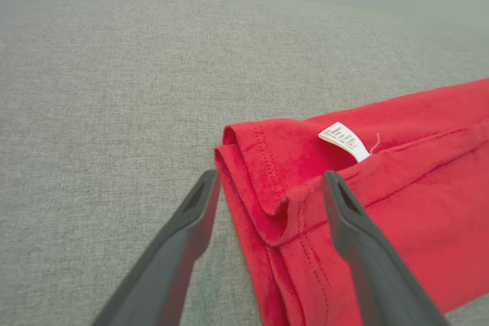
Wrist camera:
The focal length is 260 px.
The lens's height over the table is 6 in.
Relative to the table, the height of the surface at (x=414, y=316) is 3 in.
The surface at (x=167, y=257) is 3 in above the table.
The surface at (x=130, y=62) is 0 in above the table.
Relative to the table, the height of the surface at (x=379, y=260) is 3 in.
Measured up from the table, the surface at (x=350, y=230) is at 3 in.
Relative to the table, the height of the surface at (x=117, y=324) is 3 in.
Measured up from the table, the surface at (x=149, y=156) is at 0 in.
